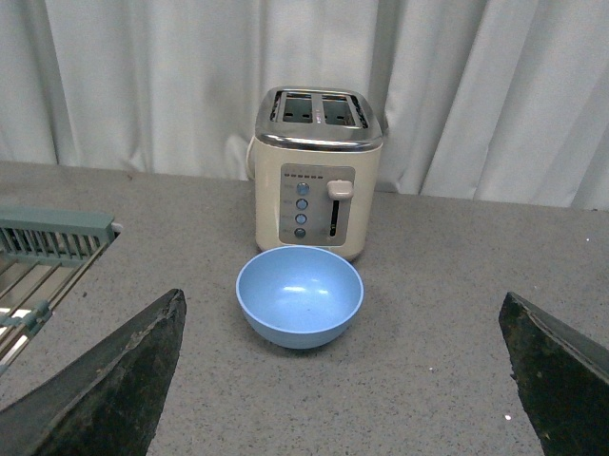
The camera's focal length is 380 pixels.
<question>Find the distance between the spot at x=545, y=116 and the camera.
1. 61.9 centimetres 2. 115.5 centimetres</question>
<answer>1.</answer>
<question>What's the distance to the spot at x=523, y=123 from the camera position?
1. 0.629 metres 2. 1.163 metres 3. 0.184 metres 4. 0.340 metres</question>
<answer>1.</answer>
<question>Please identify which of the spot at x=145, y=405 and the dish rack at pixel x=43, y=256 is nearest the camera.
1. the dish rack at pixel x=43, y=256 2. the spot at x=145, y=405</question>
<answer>2.</answer>
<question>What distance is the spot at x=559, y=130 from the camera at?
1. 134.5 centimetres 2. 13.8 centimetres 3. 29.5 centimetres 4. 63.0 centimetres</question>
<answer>4.</answer>
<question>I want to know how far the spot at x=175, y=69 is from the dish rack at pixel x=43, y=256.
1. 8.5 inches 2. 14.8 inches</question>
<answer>2.</answer>
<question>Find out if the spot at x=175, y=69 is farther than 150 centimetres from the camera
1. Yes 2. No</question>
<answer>2.</answer>
